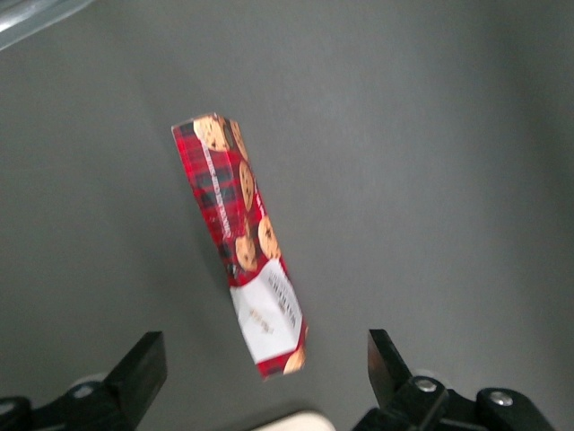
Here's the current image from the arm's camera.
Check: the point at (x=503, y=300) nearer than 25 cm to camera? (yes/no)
no

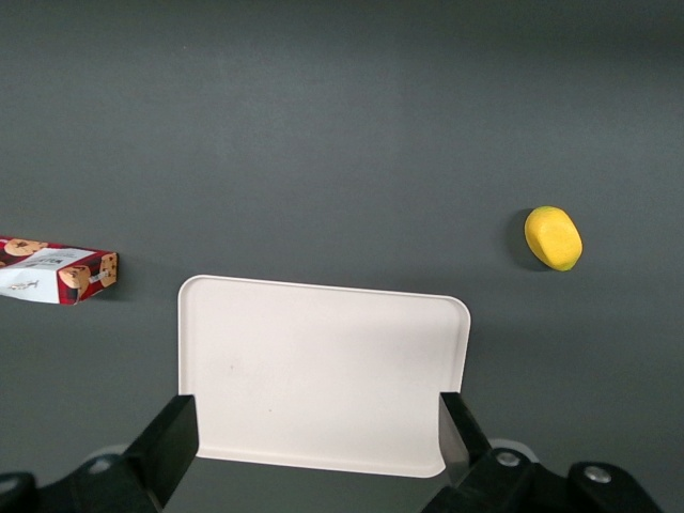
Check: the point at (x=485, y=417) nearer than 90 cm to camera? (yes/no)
yes

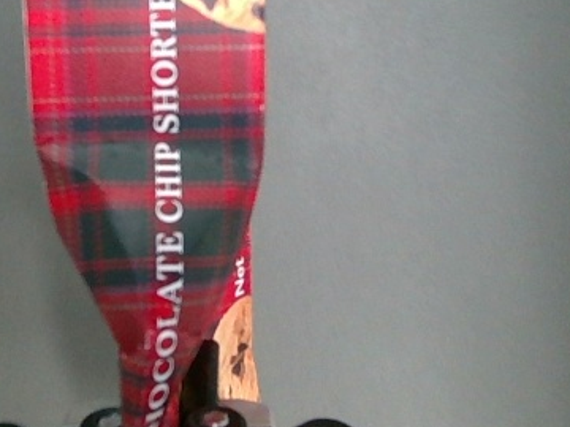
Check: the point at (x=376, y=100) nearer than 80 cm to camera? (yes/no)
yes

